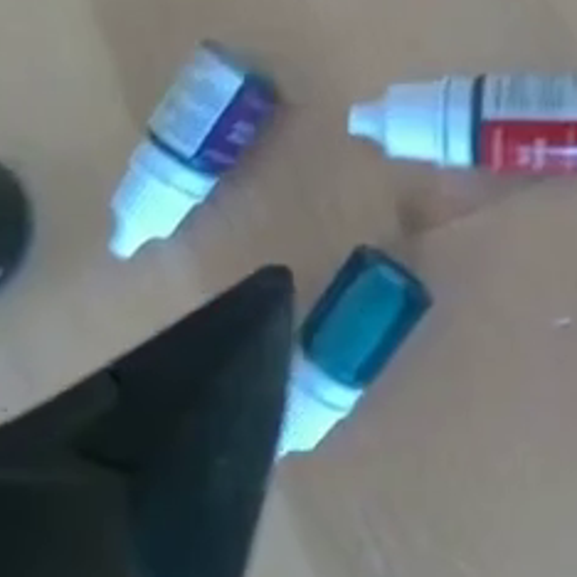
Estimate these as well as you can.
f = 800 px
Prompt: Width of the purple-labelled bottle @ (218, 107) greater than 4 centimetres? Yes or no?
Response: no

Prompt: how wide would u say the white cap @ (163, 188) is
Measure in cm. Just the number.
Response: 1.4

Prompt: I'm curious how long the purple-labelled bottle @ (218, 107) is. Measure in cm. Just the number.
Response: 4.8

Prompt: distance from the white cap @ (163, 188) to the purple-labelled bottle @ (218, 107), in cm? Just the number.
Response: 2.0

